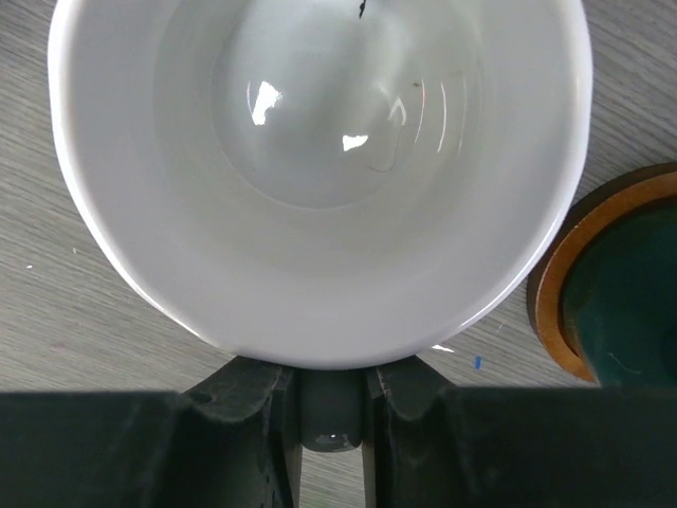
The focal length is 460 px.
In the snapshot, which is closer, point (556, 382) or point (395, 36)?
point (395, 36)

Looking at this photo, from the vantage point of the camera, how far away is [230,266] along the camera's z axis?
0.109 meters

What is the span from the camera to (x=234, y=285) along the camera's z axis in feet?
0.342

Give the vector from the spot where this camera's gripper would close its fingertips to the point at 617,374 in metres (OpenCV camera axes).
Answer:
(0.098, 0.021, 0.006)

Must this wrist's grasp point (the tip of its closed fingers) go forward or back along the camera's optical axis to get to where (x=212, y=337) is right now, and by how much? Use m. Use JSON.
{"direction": "back", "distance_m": 0.057}

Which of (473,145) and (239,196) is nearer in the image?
(473,145)

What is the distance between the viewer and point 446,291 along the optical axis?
0.320 ft

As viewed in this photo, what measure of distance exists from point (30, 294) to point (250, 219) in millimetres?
147

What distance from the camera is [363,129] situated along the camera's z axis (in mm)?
153

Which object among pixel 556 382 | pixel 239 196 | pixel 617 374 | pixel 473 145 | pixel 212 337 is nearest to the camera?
pixel 212 337

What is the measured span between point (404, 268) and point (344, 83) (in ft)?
0.243

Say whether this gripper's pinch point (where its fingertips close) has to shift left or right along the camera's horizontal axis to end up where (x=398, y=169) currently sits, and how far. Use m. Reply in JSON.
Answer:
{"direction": "right", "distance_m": 0.021}

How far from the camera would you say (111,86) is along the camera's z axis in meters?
0.090

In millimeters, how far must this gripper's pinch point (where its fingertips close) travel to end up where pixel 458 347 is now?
102

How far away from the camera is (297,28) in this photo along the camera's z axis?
0.146 metres

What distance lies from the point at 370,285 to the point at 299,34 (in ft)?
0.291

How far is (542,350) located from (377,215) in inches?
5.63

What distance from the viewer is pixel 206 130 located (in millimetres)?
132

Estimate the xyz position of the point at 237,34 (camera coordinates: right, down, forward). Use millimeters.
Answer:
(-31, -66, 139)

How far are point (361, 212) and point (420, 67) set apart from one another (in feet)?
0.155

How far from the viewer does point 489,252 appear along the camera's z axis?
0.314 feet

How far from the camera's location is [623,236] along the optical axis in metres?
0.178

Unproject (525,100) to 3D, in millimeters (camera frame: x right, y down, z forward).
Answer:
(39, -32, 94)

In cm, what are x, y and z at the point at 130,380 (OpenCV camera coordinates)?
(-10.6, 6.5, 23.3)

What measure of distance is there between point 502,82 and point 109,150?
8.4cm

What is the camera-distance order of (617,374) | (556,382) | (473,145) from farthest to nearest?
(556,382)
(617,374)
(473,145)

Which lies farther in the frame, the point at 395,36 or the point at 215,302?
the point at 395,36
